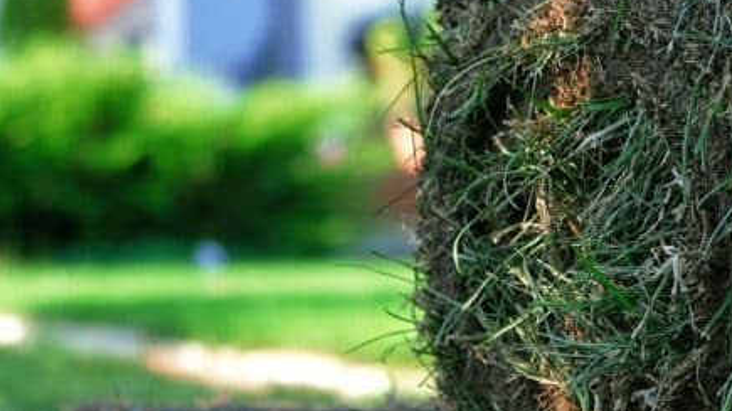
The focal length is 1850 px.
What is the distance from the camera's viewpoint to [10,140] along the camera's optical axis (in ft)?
40.1

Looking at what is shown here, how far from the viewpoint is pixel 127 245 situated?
1261cm

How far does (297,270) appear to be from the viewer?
11228 mm

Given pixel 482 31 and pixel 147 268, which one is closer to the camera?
pixel 482 31

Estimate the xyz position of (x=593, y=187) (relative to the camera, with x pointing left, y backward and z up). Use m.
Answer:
(-0.22, -1.81, 0.02)

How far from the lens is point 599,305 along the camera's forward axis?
1740 millimetres

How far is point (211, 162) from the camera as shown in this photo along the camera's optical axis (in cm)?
1259

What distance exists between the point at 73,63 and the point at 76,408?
1000 cm

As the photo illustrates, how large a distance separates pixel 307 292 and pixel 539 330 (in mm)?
7260

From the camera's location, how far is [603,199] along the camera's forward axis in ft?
5.76

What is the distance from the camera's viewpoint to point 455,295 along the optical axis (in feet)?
6.65

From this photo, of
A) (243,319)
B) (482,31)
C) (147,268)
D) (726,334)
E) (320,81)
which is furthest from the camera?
(320,81)

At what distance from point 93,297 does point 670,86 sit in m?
7.27

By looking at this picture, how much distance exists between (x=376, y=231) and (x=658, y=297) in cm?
1254

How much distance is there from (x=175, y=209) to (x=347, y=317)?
211 inches

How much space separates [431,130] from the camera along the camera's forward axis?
2047 millimetres

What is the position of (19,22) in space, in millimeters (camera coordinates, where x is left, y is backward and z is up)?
(2739, -15068, 1447)

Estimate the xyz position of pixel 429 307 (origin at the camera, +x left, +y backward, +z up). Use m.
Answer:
(-0.07, -2.07, -0.11)

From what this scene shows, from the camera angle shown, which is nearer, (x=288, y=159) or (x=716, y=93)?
(x=716, y=93)

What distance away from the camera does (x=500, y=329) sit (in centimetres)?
188

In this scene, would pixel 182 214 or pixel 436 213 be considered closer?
pixel 436 213

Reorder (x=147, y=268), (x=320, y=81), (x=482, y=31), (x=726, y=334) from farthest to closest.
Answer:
(x=320, y=81), (x=147, y=268), (x=482, y=31), (x=726, y=334)

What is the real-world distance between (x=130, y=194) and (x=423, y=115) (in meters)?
10.6
